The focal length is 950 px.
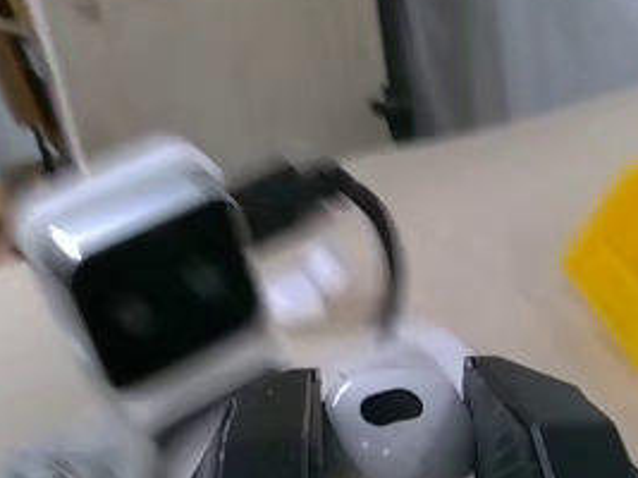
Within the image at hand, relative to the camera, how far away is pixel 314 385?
0.089 meters

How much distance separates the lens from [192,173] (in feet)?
0.755

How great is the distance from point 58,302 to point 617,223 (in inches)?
15.37

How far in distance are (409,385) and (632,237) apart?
0.477 m

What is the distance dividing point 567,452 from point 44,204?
0.595ft

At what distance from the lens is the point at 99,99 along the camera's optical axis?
1.206 m

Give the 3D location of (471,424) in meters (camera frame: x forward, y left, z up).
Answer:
(0.095, -0.016, -0.019)

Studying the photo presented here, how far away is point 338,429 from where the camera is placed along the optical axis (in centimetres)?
9.5

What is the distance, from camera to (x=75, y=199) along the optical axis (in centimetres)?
22.9

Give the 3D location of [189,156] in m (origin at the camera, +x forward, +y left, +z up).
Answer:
(0.234, 0.031, 0.020)

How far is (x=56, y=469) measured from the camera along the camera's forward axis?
0.947ft

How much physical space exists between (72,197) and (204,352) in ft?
0.163

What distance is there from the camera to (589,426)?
7.5 cm

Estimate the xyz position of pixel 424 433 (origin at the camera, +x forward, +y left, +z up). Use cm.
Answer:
(9.5, -1.1, -2.0)

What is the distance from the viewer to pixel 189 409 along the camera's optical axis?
0.241 metres

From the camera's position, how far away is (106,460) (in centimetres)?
28.1
